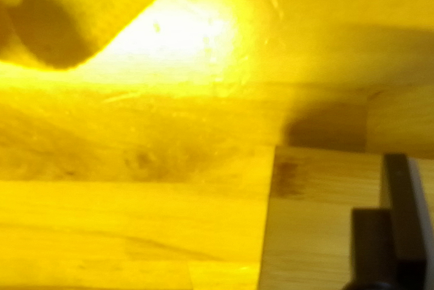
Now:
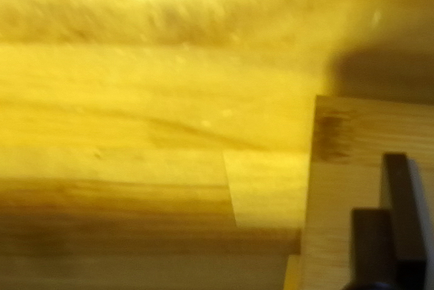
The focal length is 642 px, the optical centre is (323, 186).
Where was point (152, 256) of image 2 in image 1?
out of view
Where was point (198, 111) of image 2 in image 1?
[166, 230]
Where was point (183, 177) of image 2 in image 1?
[154, 283]
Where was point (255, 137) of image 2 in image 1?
[213, 250]
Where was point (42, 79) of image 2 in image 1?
[37, 207]
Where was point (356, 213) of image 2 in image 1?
on the gripper
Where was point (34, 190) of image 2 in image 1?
out of view
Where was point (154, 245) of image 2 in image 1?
out of view
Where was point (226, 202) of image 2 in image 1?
out of view
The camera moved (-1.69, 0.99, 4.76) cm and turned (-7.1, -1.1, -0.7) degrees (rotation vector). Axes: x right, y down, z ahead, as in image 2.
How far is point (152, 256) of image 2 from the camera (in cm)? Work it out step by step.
Same point in image 1: out of view, so can't triangulate
Depth ~ 28.4 cm
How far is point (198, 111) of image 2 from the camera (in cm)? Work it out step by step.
Same point in image 1: (166, 230)
Lens distortion: small
Without the rotation = (166, 230) rotated by (7.1, 1.1, 0.7) degrees = (179, 148)
Disparity in y = 148 - 111 = 37 px
Pixels from centre = 148 - 186 = -38 px
Depth = (focal length * move down - pixels from centre * move ahead) / disparity = (642 * 0.99 - (-38) * 4.76) / 37 = (635.58 - (-180.88)) / 37 = 816.46 / 37 = 22.1 cm
